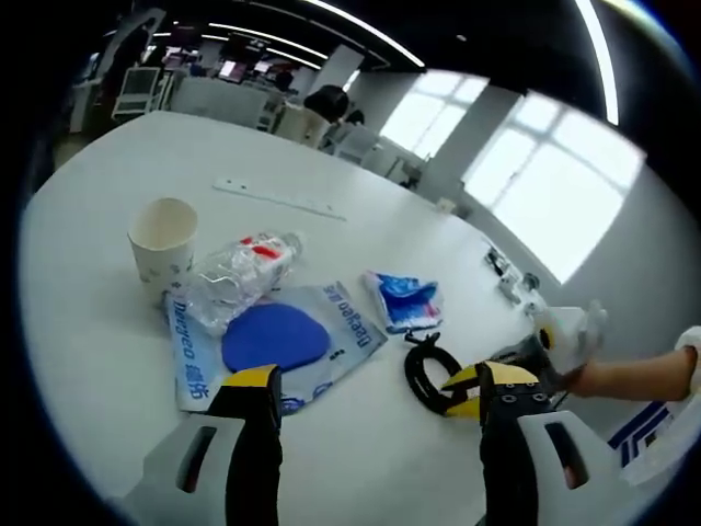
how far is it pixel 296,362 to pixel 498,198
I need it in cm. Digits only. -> 266.1
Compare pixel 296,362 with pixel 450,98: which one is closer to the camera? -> pixel 296,362
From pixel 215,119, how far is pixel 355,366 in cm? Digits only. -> 107.3
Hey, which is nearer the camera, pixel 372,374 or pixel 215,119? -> pixel 372,374
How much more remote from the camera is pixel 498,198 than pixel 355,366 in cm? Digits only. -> 200.8
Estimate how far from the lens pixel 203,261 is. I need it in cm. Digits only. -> 15.8
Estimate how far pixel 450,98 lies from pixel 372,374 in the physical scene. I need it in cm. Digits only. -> 400.3
